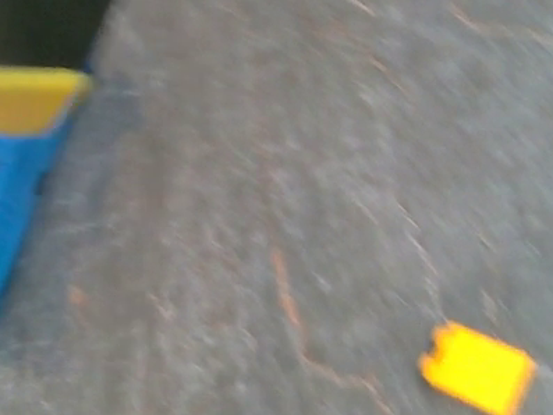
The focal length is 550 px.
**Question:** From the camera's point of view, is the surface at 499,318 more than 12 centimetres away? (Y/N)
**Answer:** Y

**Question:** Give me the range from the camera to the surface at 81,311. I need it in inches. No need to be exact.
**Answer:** ~16 inches

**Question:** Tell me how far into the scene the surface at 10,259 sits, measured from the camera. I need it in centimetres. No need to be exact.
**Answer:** ~43 centimetres

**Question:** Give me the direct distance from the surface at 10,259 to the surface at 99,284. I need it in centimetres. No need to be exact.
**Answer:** ~9 centimetres

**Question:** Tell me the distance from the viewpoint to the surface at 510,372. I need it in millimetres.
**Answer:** ~257 millimetres

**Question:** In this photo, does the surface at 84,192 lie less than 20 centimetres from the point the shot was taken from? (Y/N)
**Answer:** N

